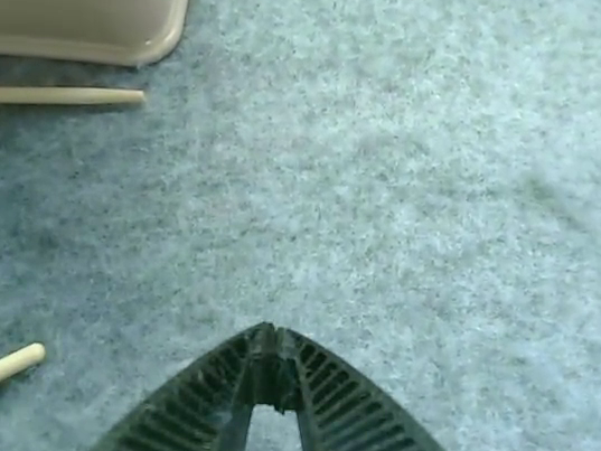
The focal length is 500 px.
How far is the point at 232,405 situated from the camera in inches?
3.79

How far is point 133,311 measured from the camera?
0.502 feet

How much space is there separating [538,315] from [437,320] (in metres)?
0.033

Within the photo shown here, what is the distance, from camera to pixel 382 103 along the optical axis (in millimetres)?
190

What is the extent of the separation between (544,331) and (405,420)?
0.285ft

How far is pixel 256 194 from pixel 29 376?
0.087m

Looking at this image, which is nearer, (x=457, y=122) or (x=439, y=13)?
(x=457, y=122)

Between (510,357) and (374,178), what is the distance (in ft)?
0.239

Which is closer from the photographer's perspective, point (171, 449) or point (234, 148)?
point (171, 449)

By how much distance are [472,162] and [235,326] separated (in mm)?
101

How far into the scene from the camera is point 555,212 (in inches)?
6.85

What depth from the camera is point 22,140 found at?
6.94 inches

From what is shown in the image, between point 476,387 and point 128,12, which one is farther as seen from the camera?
point 128,12

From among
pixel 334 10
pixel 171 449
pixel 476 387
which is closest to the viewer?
pixel 171 449

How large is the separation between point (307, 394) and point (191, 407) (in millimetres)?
23

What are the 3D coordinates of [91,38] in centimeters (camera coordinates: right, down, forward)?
(-7.5, -6.7, 18.6)

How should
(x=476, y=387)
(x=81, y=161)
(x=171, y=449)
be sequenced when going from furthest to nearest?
(x=81, y=161), (x=476, y=387), (x=171, y=449)

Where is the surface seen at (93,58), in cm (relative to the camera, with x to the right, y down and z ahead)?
(-7.6, -6.1, 19.0)

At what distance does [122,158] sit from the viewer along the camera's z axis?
6.89 inches

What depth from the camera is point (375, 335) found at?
0.507ft

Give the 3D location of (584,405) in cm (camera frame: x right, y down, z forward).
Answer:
(8.5, 5.4, 14.8)

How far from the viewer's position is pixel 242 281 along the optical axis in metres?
0.159

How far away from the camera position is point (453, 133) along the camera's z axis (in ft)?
0.608
